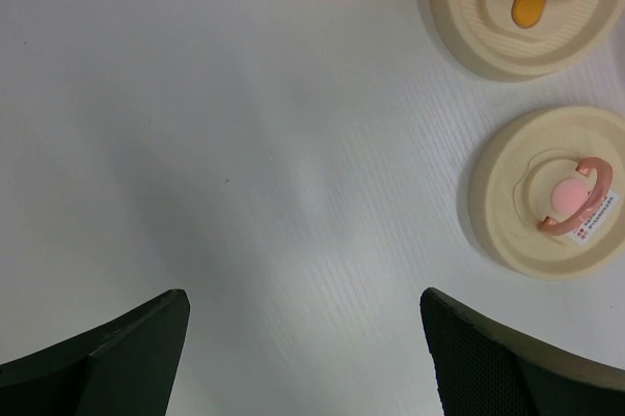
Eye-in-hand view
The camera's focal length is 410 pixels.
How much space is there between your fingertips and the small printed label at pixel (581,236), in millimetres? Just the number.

225

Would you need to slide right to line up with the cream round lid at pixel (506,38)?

yes

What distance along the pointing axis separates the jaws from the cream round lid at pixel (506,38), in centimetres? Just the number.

17.4

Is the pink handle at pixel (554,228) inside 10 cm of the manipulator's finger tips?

no

